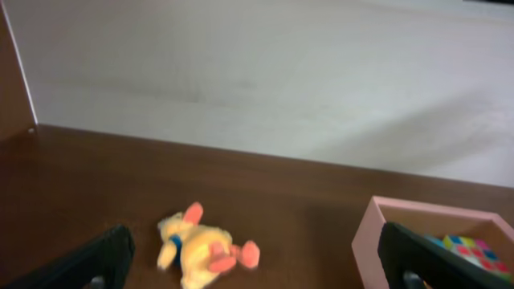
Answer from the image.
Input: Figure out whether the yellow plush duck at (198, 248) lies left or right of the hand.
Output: Left
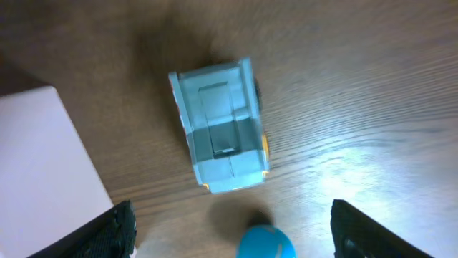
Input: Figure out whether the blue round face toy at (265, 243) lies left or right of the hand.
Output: Right
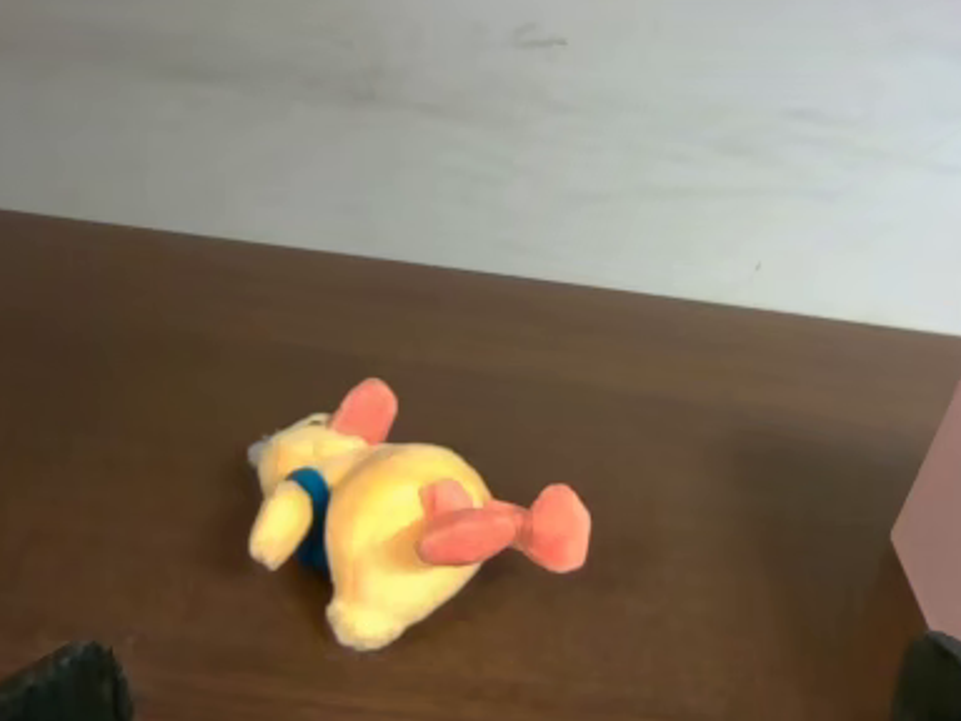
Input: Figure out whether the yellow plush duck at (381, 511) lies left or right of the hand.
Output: Left
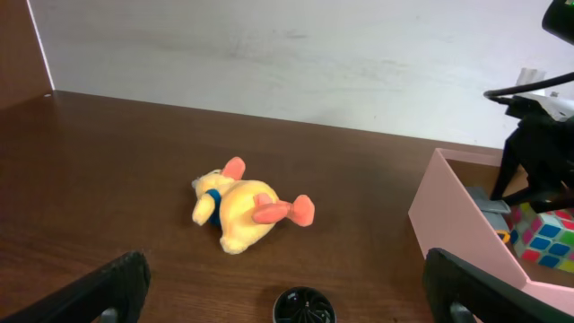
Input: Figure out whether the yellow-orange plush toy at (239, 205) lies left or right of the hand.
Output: Left
